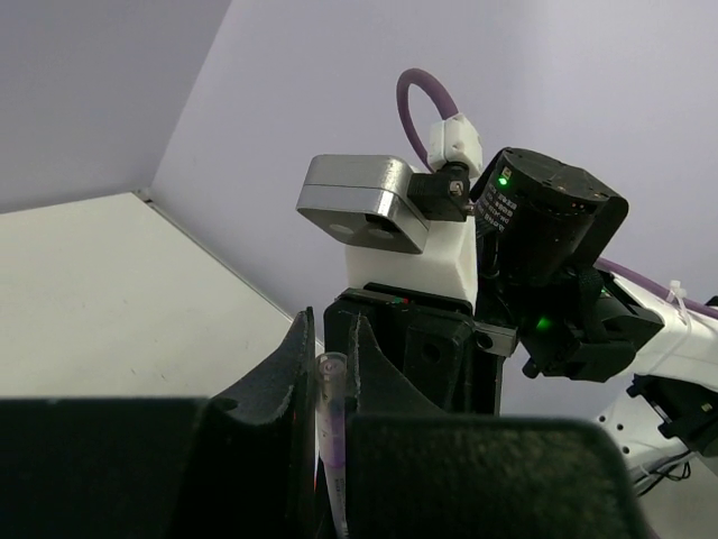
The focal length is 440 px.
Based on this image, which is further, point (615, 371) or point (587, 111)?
point (587, 111)

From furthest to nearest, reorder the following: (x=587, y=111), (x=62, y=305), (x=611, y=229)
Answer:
(x=587, y=111), (x=62, y=305), (x=611, y=229)

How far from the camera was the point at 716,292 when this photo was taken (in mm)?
623

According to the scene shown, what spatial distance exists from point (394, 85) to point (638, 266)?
0.458m

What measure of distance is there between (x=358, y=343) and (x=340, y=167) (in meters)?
0.073

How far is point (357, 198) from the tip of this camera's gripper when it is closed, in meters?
0.044

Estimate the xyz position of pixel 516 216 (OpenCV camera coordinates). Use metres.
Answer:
(0.077, -0.027, 0.211)

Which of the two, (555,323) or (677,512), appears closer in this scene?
(555,323)

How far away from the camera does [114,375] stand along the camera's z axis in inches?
20.17

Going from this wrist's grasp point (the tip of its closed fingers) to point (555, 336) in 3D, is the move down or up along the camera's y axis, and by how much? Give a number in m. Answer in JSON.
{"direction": "down", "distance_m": 0.020}

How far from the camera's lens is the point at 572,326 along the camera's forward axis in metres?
0.254

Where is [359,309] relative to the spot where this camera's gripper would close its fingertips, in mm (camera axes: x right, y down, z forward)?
(7, -3, 30)

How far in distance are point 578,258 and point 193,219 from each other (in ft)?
2.505

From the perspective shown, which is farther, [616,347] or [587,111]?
[587,111]

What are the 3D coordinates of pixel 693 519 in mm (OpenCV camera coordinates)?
(634, 465, 821)

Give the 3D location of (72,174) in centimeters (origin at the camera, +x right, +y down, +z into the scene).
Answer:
(-44.1, -15.1, 67.2)

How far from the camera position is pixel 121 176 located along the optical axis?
0.773 m

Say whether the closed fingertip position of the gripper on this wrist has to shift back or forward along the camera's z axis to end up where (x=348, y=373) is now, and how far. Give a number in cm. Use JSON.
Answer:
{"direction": "back", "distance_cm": 5.5}

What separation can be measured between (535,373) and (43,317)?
54.0 centimetres

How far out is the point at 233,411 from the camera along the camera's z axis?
69 millimetres

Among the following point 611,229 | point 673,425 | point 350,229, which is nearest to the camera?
point 350,229

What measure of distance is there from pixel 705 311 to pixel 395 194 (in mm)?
324

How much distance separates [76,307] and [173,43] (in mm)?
419

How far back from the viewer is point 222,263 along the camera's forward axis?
2.644ft

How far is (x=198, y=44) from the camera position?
714 millimetres

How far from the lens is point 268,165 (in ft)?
2.552

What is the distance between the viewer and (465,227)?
169 mm
